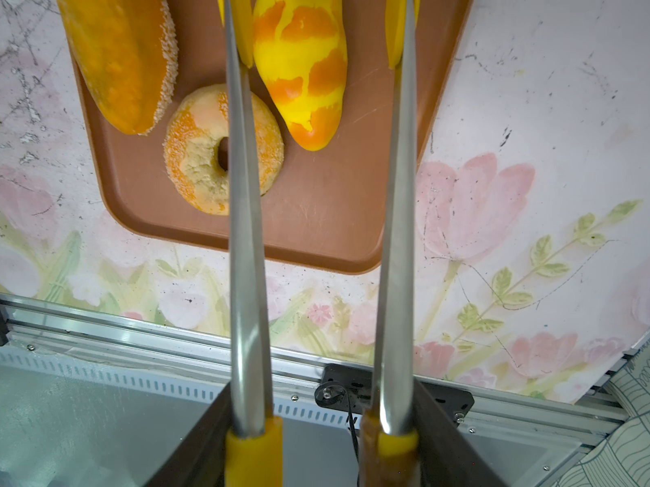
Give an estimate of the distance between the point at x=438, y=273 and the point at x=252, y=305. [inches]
approx 10.0 inches

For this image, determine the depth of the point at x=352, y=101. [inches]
Its depth is about 8.3 inches.

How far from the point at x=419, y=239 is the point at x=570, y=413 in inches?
The distance is about 13.8 inches.

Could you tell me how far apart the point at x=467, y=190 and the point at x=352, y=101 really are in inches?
Estimated: 4.9 inches.

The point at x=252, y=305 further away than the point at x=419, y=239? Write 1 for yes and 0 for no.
0

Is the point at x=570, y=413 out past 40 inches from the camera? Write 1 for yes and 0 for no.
0

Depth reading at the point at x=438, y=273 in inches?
11.3 inches or so.

